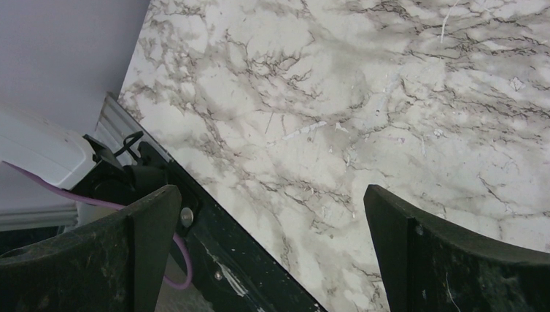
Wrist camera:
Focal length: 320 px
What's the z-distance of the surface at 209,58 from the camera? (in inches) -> 19.1
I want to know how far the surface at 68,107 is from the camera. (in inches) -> 25.7
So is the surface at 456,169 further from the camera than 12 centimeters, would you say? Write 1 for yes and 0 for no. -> 1
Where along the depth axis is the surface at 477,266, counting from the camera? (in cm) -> 6.4
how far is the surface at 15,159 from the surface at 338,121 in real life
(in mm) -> 347
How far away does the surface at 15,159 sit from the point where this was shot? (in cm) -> 34.1
